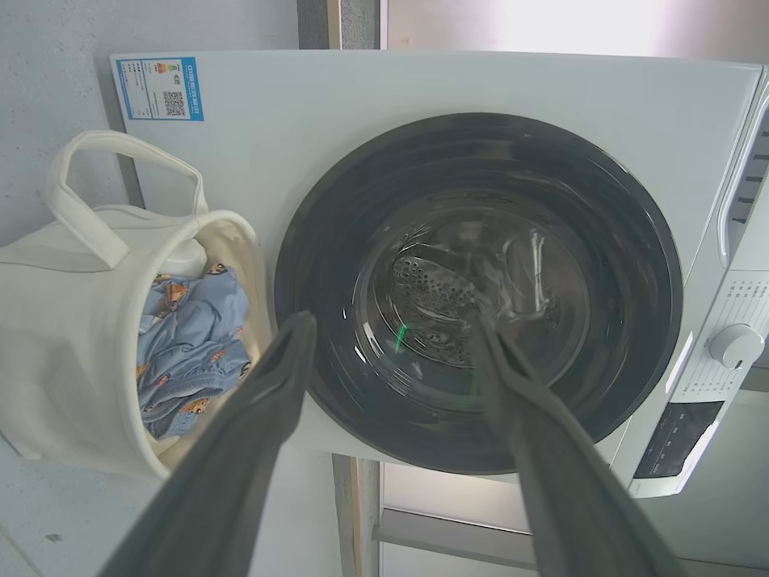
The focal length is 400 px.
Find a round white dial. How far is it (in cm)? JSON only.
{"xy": [734, 347], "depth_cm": 46.7}
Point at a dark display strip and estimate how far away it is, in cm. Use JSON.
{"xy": [677, 440], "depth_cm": 56.4}
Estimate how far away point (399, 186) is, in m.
0.450
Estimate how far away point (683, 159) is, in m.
0.409
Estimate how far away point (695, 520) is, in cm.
177.5
